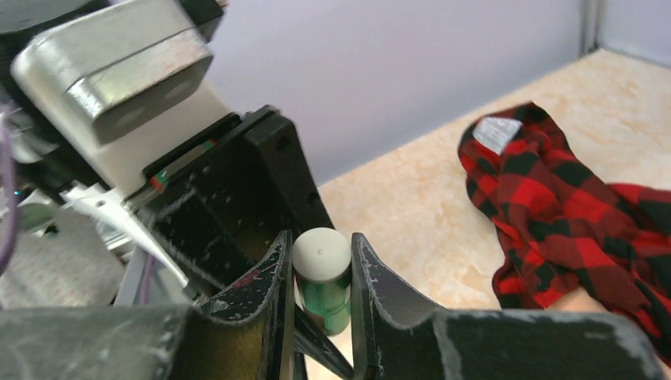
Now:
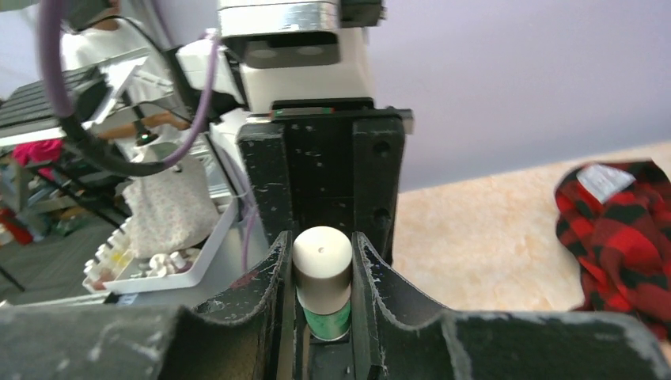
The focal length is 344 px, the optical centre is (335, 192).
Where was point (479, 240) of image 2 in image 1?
[399, 220]
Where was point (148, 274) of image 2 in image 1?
hidden
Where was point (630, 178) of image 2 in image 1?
[518, 124]
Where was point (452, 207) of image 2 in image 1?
[367, 191]
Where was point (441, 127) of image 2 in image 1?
[337, 110]
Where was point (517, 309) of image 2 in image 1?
[448, 284]
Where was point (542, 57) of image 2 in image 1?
[414, 19]
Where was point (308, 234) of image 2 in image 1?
moved
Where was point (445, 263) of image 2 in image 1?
hidden
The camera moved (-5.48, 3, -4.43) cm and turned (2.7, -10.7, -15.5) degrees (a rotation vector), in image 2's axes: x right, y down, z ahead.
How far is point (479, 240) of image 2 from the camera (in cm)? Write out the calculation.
In image 1: (399, 220)
Lens distortion: small
Corrected for the turn = (399, 220) rotated by (-2.7, 10.7, 15.5) degrees = (456, 264)
Parallax in y = 264 − 240 = 24 px
Pixels from centre = 264 − 192 = 72 px
Depth = (focal length × move down − pixels from centre × move ahead) ÷ parallax = (344 × 3 − 72 × (-4.43)) ÷ 24 = (1032 − (-318.96)) ÷ 24 = 1350.96 ÷ 24 = 56.3 cm
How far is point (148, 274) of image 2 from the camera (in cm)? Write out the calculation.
In image 1: hidden, so can't triangulate
Depth by eye ≈ 67.5 cm
